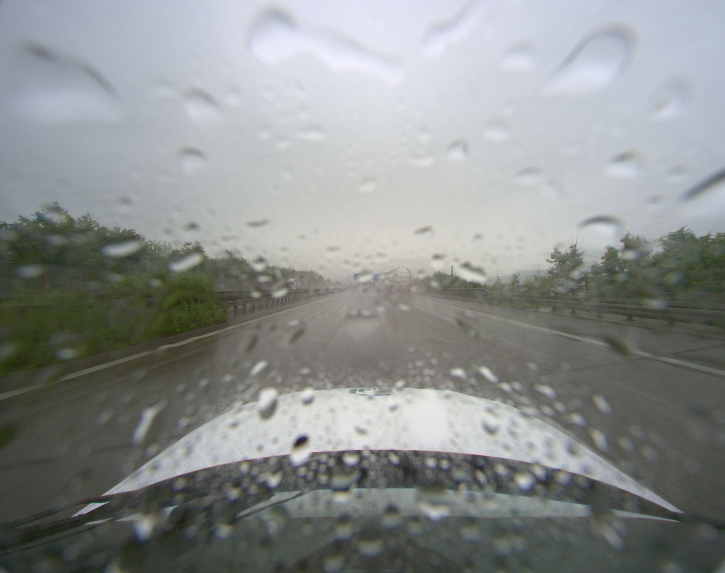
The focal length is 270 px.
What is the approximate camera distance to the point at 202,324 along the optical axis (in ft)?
34.3

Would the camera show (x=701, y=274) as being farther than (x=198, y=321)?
Yes

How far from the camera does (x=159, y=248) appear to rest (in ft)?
124

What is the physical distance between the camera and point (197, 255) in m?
49.1

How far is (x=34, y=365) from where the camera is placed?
5.19 metres

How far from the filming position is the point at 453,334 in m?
8.20

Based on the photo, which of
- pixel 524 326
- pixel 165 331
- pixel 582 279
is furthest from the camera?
pixel 582 279

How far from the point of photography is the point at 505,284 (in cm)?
3628

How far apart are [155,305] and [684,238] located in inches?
982

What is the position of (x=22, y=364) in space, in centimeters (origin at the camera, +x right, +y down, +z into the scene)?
(-663, 150, 521)

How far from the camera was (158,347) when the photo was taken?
7.09 metres

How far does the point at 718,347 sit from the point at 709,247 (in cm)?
924

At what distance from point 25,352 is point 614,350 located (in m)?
12.2

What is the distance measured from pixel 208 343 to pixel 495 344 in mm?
10345

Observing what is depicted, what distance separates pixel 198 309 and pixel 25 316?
513cm

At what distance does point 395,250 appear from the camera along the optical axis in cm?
3161

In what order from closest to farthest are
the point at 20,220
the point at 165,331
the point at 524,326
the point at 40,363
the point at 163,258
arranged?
the point at 40,363 < the point at 165,331 < the point at 524,326 < the point at 20,220 < the point at 163,258

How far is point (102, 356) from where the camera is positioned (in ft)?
20.7

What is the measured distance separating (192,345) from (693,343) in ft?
48.4

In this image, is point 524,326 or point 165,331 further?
point 524,326

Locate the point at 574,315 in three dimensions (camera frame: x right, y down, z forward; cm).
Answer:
(910, 133, 1194)

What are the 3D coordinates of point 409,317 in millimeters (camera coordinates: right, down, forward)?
(4818, 3668, 31298)

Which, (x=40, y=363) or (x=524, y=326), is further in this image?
(x=524, y=326)
